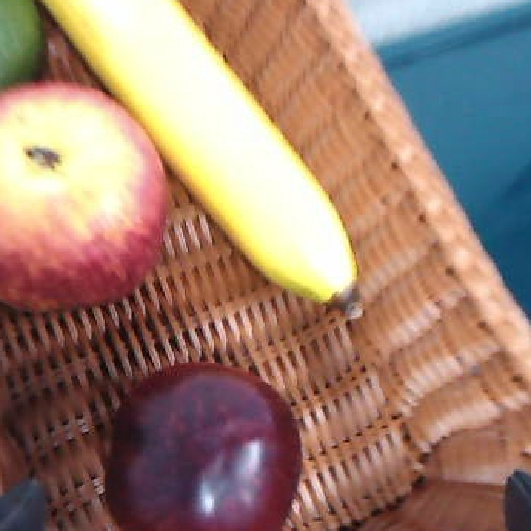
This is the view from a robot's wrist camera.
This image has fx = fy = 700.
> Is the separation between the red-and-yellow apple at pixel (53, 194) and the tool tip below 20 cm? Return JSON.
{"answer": true}
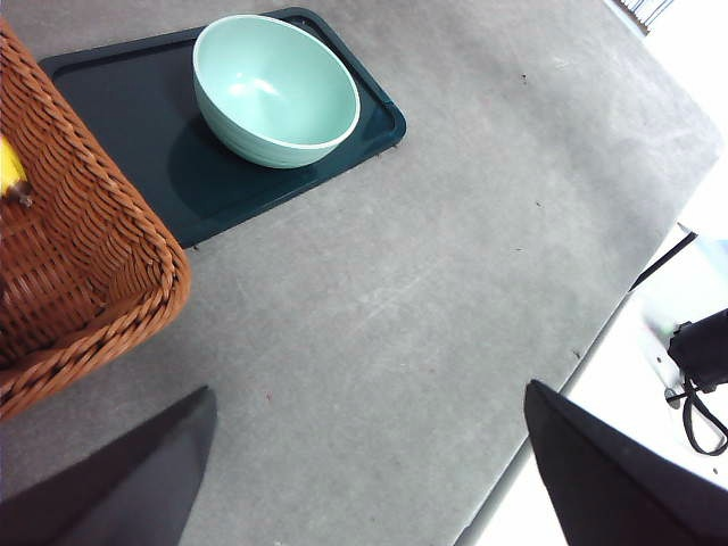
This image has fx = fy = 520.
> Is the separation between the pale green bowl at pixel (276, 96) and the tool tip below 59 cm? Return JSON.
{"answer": true}
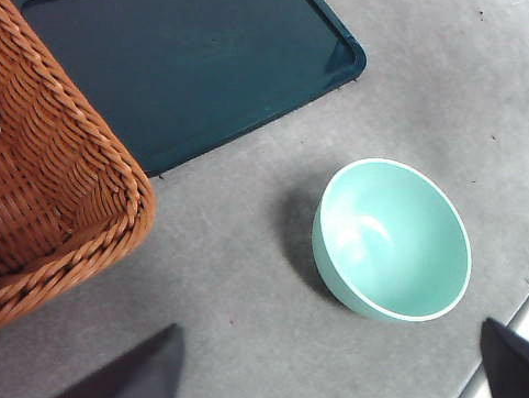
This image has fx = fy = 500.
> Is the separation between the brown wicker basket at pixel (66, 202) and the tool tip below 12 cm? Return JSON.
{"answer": false}
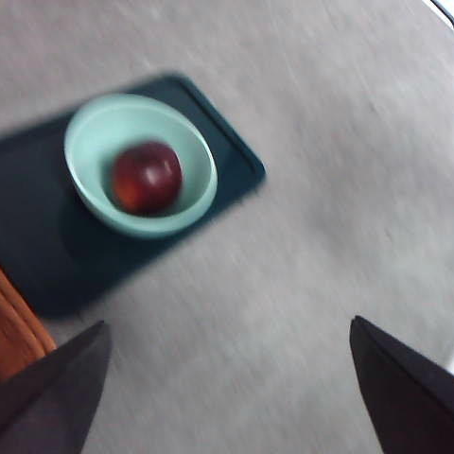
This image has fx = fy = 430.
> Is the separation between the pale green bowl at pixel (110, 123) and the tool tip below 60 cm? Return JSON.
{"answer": true}
